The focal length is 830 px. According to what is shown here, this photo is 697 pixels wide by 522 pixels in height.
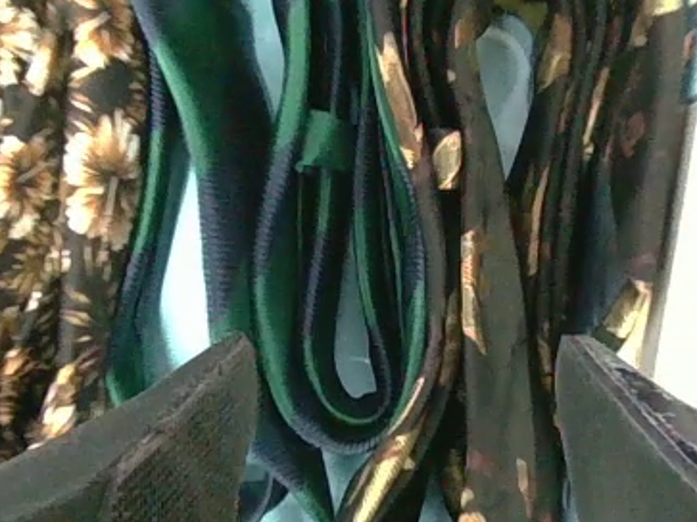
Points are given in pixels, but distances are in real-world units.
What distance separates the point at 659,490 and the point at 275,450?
0.382 feet

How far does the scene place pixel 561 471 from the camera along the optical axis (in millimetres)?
184

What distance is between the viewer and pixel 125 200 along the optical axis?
199 millimetres

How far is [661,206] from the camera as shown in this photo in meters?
0.161

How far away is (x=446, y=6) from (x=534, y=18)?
4.0 centimetres

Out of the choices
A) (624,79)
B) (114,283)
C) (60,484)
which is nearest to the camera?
(60,484)

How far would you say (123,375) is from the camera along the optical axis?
20.6cm

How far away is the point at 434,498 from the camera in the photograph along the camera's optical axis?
0.204m

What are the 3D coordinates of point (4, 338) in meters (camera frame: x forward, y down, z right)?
(0.206, 0.019, -0.082)

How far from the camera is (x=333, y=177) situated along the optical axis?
196 mm

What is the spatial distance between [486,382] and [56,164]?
0.115 metres

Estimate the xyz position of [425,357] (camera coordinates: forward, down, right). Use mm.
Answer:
(182, 21, 17)

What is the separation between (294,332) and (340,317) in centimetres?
3.8

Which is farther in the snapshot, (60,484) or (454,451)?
(454,451)

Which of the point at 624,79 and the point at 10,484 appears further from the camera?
the point at 624,79

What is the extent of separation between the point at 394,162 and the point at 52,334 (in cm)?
9.6

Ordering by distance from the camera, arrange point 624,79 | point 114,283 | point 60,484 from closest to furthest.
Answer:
point 60,484
point 624,79
point 114,283

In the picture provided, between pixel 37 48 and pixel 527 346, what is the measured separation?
0.135 metres

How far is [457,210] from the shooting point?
0.612 feet

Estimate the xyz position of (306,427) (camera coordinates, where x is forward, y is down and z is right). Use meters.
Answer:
(0.189, 0.037, -0.009)

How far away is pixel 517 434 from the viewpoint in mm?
177

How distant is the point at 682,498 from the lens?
0.081 m

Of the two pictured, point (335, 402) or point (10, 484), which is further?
point (335, 402)
